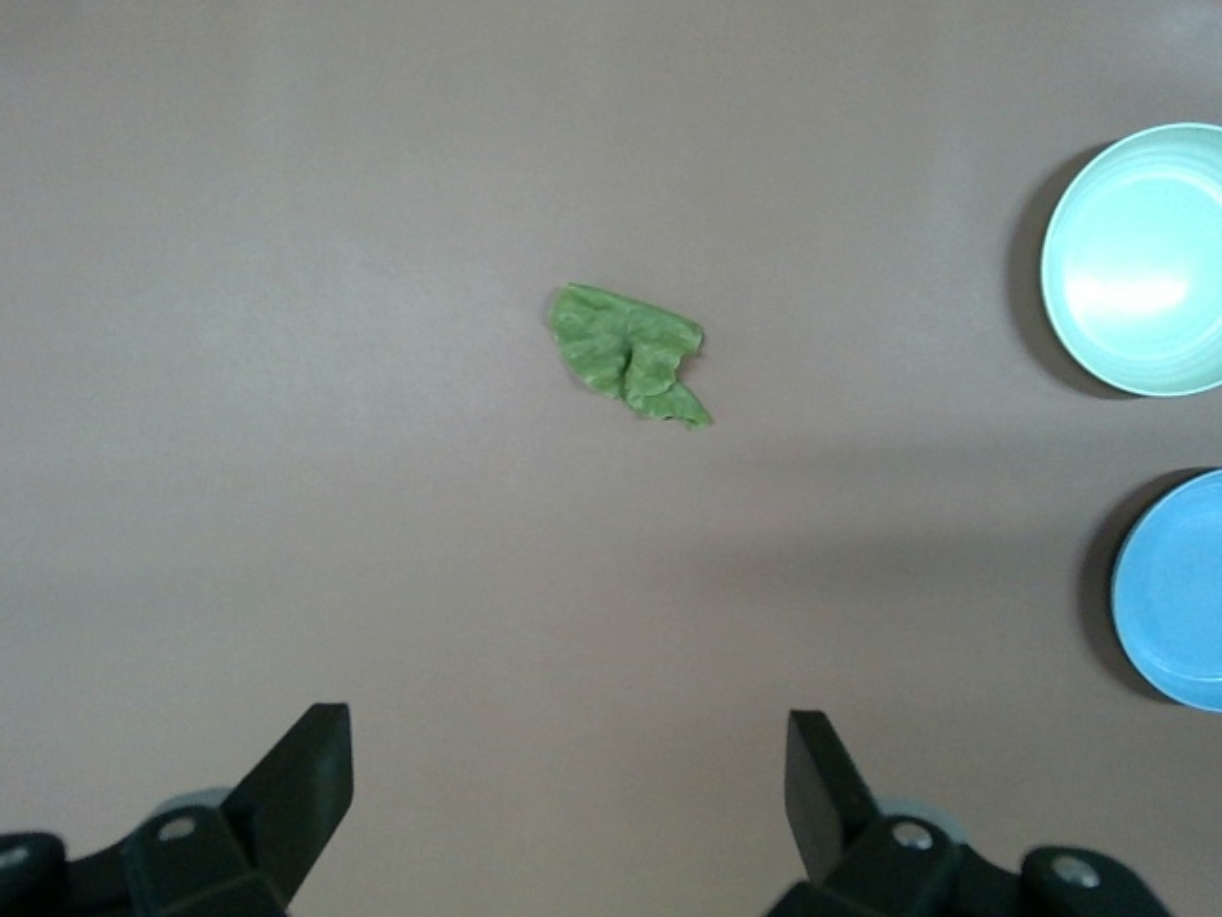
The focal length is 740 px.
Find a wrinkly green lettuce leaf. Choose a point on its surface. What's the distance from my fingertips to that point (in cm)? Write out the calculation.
Where the fingertips would meet: at (570, 746), depth ~ 16.4 cm
Wrinkly green lettuce leaf: at (625, 344), depth ~ 57.3 cm
Ahead = object depth - fingertip depth = 57.3 - 16.4 = 40.9 cm
Right of the fingertips ~ 1.7 cm
Down from the fingertips ~ -15.6 cm
Total distance = sqrt(ahead**2 + right**2 + down**2) = sqrt(40.9**2 + 1.7**2 + (-15.6)**2) = 43.8 cm
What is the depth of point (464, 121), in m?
0.564
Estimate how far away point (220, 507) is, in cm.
59.5
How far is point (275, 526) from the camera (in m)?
0.597
